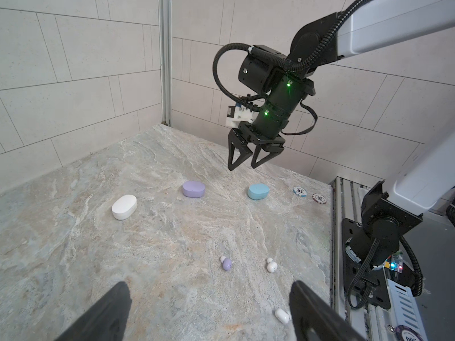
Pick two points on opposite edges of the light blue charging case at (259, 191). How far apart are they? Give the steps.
Real span ≈ 5.7 cm
Edge pixels: (247, 191), (268, 191)
Span in the image = 268 - 247 = 21 px
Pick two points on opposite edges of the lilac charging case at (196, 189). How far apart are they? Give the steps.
Real span ≈ 5.8 cm
Edge pixels: (182, 189), (205, 189)
Span in the image = 205 - 182 = 23 px
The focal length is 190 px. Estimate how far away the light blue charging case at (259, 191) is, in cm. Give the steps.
Depth = focal length · real span / span in the image = 190 · 5.7 / 21 = 51.6 cm
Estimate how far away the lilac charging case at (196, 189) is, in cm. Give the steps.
Depth = focal length · real span / span in the image = 190 · 5.8 / 23 = 47.9 cm
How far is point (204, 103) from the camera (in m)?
0.785
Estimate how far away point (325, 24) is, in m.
0.269
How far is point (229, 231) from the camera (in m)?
0.434
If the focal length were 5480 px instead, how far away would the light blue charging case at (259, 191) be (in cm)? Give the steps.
Depth = focal length · real span / span in the image = 5480 · 5.7 / 21 = 1487.4 cm
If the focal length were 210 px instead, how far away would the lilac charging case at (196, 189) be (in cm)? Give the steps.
Depth = focal length · real span / span in the image = 210 · 5.8 / 23 = 53.0 cm
